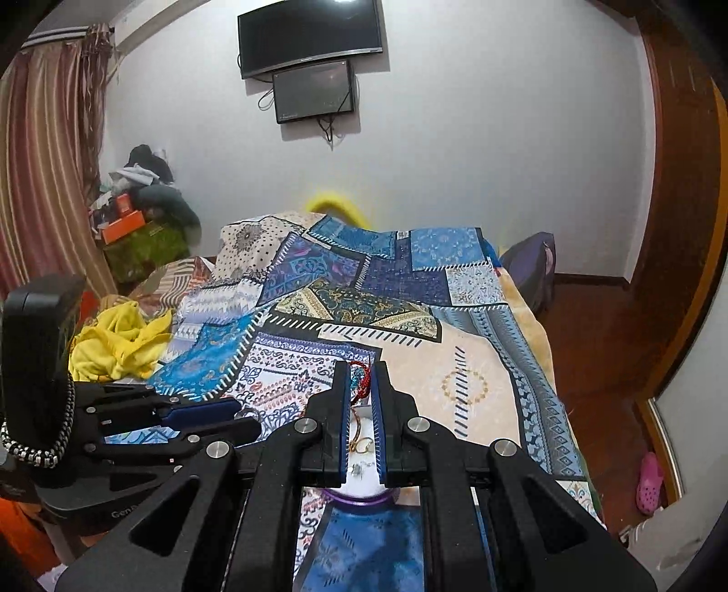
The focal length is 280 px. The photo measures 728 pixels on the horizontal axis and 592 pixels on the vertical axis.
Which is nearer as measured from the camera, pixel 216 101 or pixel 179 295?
pixel 179 295

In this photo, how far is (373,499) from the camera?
16.8 cm

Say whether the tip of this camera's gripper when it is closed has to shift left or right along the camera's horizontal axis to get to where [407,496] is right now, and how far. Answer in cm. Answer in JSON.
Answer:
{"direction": "right", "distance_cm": 4.3}

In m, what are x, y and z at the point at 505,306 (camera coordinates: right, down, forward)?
(0.312, 0.010, 0.521)

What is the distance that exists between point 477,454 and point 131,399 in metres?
0.199

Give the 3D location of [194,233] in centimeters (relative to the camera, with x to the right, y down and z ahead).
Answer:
(-108.4, -46.1, 164.4)

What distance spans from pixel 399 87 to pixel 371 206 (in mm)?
651

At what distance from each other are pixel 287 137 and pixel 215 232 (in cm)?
77.4

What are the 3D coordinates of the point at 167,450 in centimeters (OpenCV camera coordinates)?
(-9.2, 7.3, 10.2)

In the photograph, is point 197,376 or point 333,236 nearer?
point 197,376

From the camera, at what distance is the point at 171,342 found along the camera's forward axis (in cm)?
53.8

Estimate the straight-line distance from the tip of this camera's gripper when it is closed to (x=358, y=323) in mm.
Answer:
250

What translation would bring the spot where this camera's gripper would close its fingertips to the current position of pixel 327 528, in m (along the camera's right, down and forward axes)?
(-0.023, 0.145, 0.041)

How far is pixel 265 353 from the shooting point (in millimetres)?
353

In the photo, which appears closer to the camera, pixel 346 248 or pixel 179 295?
pixel 346 248

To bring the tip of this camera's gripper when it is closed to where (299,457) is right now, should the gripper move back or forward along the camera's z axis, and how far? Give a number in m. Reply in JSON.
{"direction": "back", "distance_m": 0.063}

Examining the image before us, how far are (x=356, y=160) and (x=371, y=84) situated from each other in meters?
0.412

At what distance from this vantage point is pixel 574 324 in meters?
1.169

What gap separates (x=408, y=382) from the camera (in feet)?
1.002

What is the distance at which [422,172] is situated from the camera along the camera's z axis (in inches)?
50.02

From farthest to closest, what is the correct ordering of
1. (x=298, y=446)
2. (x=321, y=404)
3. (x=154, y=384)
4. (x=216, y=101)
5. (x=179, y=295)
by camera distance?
1. (x=216, y=101)
2. (x=179, y=295)
3. (x=154, y=384)
4. (x=321, y=404)
5. (x=298, y=446)

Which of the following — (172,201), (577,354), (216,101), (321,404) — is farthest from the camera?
(172,201)

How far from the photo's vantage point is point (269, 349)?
357 millimetres

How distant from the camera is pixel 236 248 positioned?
0.674 metres

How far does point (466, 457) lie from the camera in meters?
0.065

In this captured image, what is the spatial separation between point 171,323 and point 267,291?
1.078 ft

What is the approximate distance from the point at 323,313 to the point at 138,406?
0.284 metres
